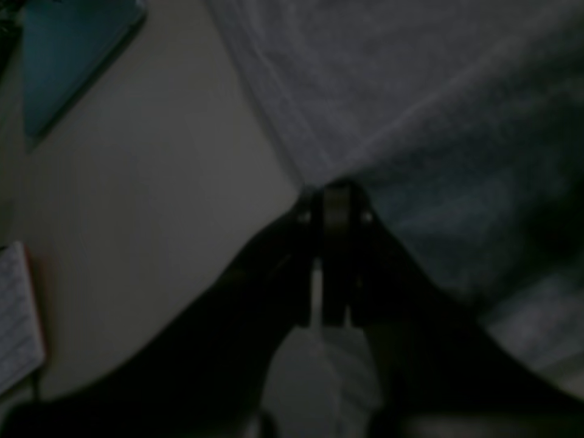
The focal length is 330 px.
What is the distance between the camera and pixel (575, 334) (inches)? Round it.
4
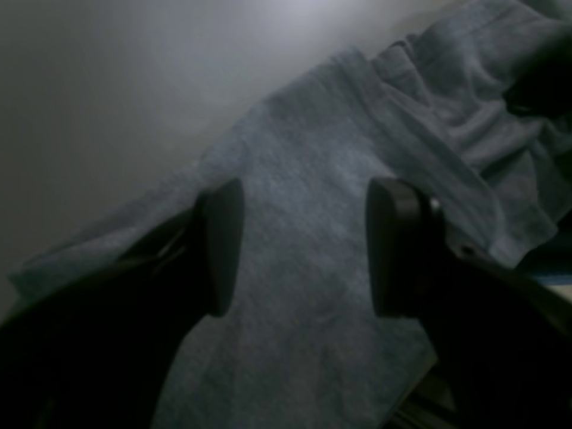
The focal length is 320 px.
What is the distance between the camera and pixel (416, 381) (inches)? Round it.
7
